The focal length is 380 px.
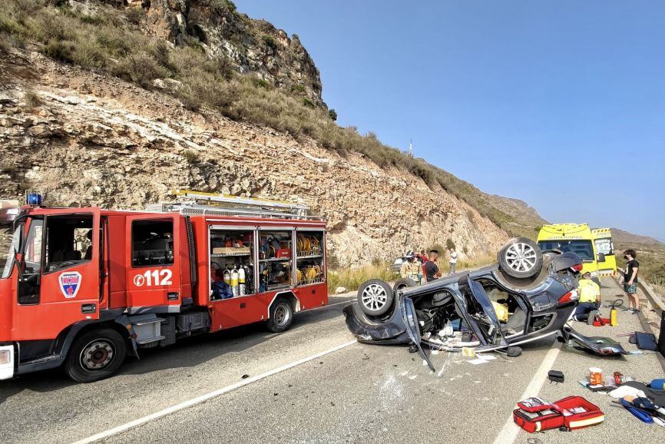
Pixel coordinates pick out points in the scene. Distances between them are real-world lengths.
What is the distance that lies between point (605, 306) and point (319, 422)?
10296mm

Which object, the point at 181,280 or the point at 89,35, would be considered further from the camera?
the point at 89,35

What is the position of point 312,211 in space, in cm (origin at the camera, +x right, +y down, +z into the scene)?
(-90, -49, 1768)

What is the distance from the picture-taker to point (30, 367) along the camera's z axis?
4.91 metres

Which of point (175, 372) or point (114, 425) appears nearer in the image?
point (114, 425)

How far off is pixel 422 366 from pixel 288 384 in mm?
2005

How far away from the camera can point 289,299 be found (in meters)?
8.71

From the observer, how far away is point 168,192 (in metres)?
12.6

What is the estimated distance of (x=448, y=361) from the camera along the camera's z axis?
5771mm

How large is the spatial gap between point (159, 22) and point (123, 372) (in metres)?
21.2

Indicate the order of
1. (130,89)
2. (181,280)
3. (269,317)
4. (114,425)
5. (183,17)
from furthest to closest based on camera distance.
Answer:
(183,17)
(130,89)
(269,317)
(181,280)
(114,425)

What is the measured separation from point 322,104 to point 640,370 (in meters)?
35.1

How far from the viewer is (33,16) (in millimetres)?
14297

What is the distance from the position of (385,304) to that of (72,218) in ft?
16.8

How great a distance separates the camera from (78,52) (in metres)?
13.4

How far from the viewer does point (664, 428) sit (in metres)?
3.65

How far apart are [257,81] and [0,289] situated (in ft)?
76.4

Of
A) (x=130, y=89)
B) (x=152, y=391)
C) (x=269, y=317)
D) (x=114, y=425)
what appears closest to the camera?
(x=114, y=425)

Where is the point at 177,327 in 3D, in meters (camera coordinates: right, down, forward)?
(-2.60, 1.78, 6.39)

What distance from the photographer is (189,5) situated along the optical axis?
24872mm

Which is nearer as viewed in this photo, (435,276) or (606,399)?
(606,399)

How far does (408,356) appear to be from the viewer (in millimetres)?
6093

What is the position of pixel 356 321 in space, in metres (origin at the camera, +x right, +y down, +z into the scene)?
(0.46, 1.85, 6.99)
